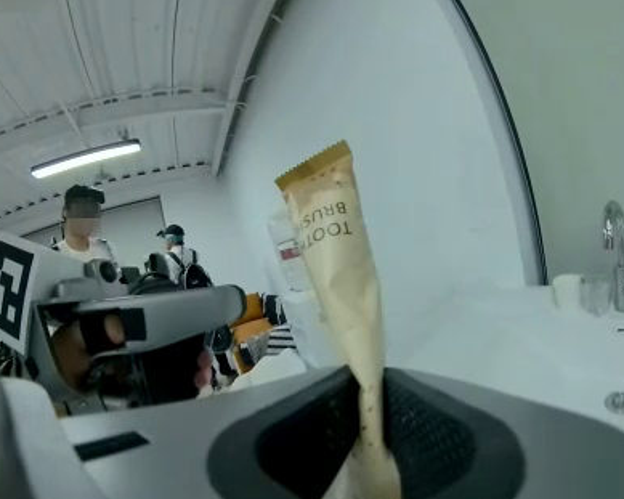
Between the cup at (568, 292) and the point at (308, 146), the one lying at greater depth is the point at (308, 146).
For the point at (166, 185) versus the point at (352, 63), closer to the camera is the point at (352, 63).
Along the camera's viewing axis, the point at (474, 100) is 51.7 cm out.
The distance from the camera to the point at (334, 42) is 97.6 cm.
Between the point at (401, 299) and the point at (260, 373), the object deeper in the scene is the point at (260, 373).
